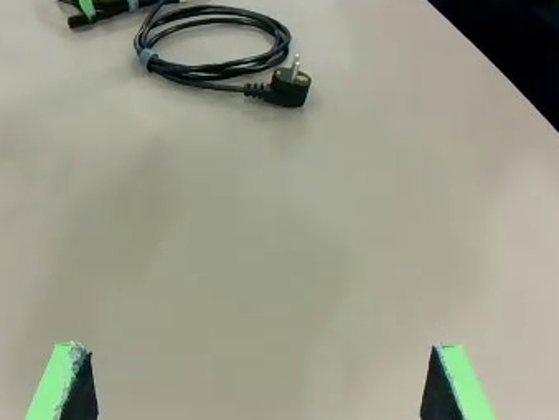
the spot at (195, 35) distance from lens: 0.612 metres
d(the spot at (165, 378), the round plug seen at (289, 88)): 0.284 metres
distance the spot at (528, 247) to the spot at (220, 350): 0.294 metres
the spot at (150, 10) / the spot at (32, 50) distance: 0.138 metres
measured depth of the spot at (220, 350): 0.432 metres
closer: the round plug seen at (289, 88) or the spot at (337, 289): the spot at (337, 289)
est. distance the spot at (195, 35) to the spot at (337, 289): 0.316 metres
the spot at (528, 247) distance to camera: 0.517 metres
